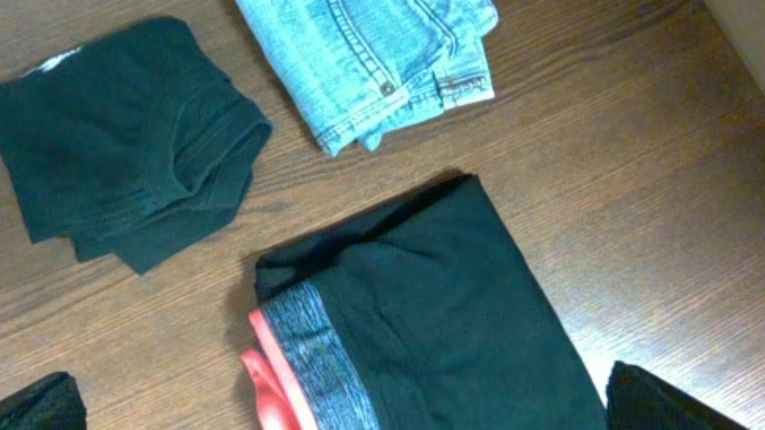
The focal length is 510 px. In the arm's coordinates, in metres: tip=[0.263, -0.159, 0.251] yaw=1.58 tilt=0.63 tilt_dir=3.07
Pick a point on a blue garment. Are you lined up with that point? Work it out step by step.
Blue garment: at (369, 11)
Where the gripper would land if it went straight down: (306, 342)
Error right in the image ≈ 0.040 m
Error up in the image ≈ 0.221 m
Image right, in the arm's axes = (cos(yaw), sin(yaw)) = (cos(1.58), sin(1.58)) = (-0.009, 1.000)
Image up, in the arm's axes = (-sin(yaw), cos(yaw)) = (-1.000, -0.009)
Move = error right × image right + error up × image up = 0.040 × (-0.009, 1.000) + 0.221 × (-1.000, -0.009) = (-0.221, 0.038) m
Goal = tip + move = (0.263, -0.159) + (-0.221, 0.038) = (0.042, -0.121) m
Distance to move = √((-0.221)² + 0.038²) = 0.224 m
Lined up (within 0.02 m)? 0.224 ≥ 0.02, so no
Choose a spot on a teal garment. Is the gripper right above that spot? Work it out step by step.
Teal garment: at (131, 131)
Where the gripper would land if it went straight down: (306, 342)
Error right in the image ≈ -0.118 m
Error up in the image ≈ 0.134 m
Image right, in the arm's axes = (cos(yaw), sin(yaw)) = (cos(1.58), sin(1.58)) = (-0.009, 1.000)
Image up, in the arm's axes = (-sin(yaw), cos(yaw)) = (-1.000, -0.009)
Move = error right × image right + error up × image up = -0.118 × (-0.009, 1.000) + 0.134 × (-1.000, -0.009) = (-0.133, -0.119) m
Goal = tip + move = (0.263, -0.159) + (-0.133, -0.119) = (0.130, -0.278) m
Distance to move = √((-0.133)² + (-0.119)²) = 0.178 m
Lined up (within 0.02 m)? 0.178 ≥ 0.02, so no
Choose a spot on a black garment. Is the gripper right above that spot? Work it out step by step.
Black garment: at (457, 344)
Where the gripper would land if it went straight down: (306, 342)
Error right in the image ≈ 0.098 m
Error up in the image ≈ -0.003 m
Image right, in the arm's axes = (cos(yaw), sin(yaw)) = (cos(1.58), sin(1.58)) = (-0.009, 1.000)
Image up, in the arm's axes = (-sin(yaw), cos(yaw)) = (-1.000, -0.009)
Move = error right × image right + error up × image up = 0.098 × (-0.009, 1.000) + (-0.003) × (-1.000, -0.009) = (0.002, 0.098) m
Goal = tip + move = (0.263, -0.159) + (0.002, 0.098) = (0.265, -0.061) m
Distance to move = √(0.002² + 0.098²) = 0.098 m
Lined up (within 0.02 m)? 0.098 ≥ 0.02, so no
